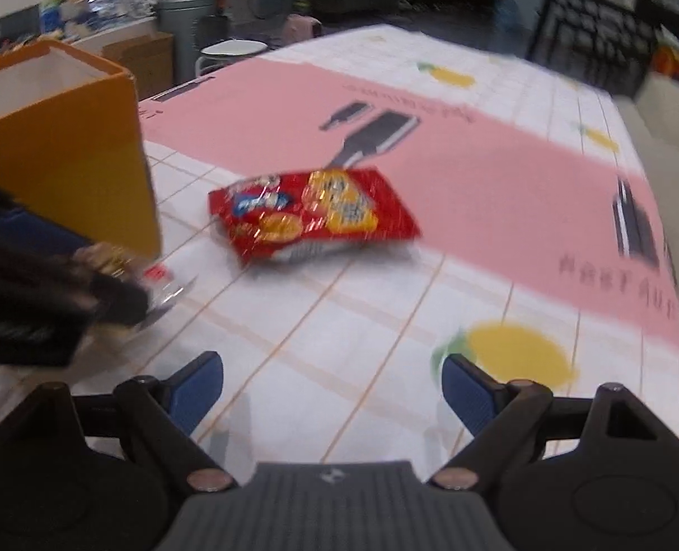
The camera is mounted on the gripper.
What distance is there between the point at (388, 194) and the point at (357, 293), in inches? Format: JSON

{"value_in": 2.7}

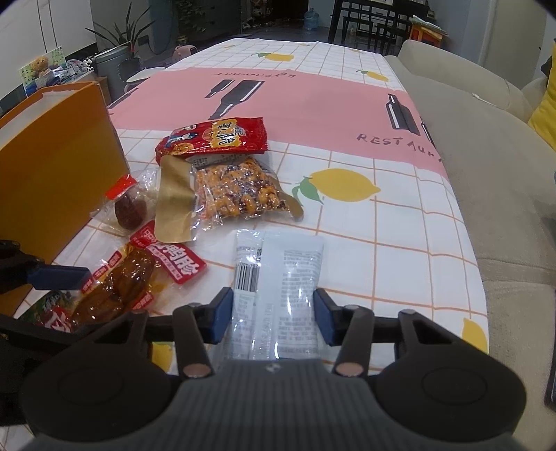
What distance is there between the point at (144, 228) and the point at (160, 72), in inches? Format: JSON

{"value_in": 21.7}

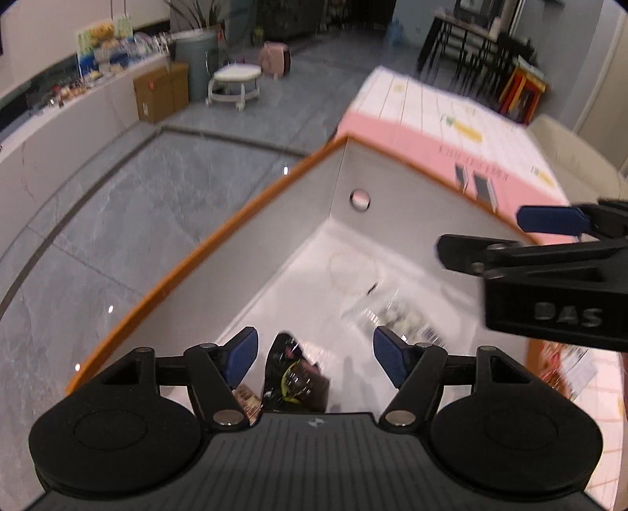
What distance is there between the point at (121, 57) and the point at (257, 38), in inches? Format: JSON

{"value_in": 69.7}

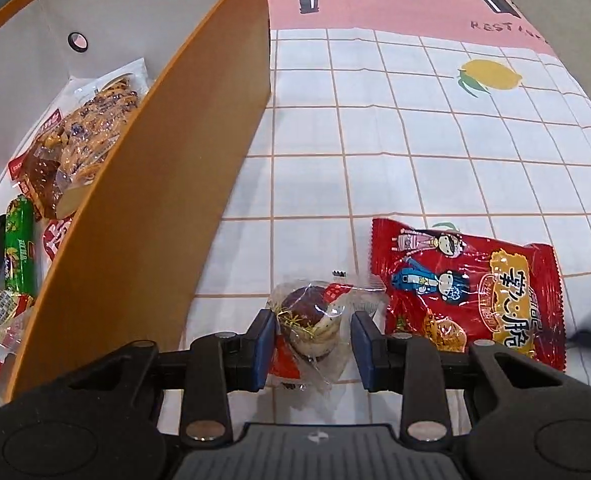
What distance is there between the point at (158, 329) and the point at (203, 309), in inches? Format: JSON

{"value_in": 1.7}

